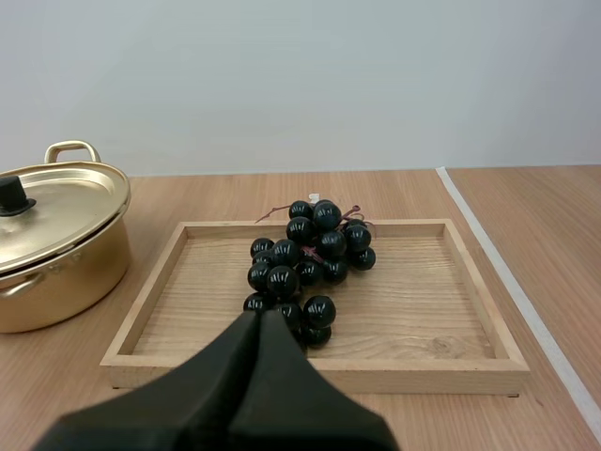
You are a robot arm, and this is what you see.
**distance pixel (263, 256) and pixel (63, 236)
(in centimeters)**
14.5 centimeters

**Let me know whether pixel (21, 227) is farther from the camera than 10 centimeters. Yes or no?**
Yes

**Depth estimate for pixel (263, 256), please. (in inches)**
10.4 inches

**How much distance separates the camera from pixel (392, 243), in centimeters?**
33.3 centimeters

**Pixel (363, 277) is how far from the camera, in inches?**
11.8 inches

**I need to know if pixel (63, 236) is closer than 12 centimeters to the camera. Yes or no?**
No

